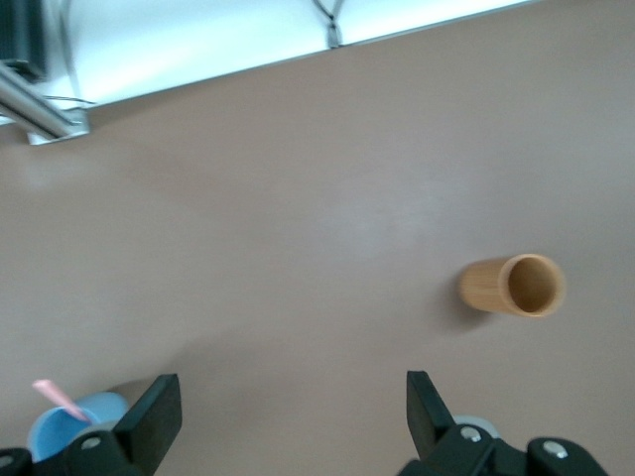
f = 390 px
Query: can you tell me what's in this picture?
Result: a robot gripper's dark fingers are over a plain surface with a wooden-looking cup on the right, a blue cup with a pink handle-like piece sticking out at the lower left, and a metal bar and some cables near the top.
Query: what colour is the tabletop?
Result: it's a greyish beige.
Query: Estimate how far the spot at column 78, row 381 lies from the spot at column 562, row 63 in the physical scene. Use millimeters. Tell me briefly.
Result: Roughly 925 millimetres in a straight line.
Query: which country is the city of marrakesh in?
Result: marrakesh is in morocco.
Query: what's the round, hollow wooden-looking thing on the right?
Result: it looks like a wooden cup lying on its side.
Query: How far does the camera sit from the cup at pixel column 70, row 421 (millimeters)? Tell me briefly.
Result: Somewhere near 494 millimetres.
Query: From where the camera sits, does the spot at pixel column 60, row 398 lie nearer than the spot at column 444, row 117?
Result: Yes
